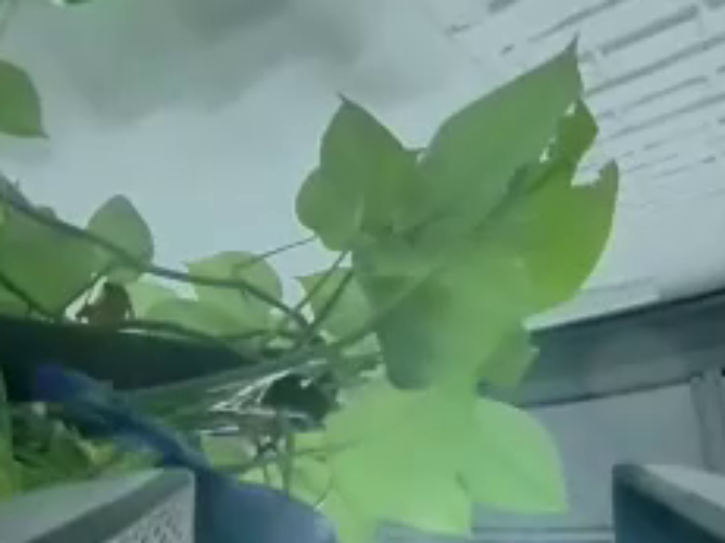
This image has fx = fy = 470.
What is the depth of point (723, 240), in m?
1.247
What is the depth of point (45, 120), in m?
0.483
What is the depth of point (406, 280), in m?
0.273
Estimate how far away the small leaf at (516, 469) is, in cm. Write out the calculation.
Physical size ~ 10.7 cm
Edges: (505, 510), (531, 419)
Apparent size = sqrt((531 - 505)**2 + (510 - 419)**2) = 95 px
Depth = focal length * physical size / apparent size = 470 * 10.7 / 95 = 52.9 cm
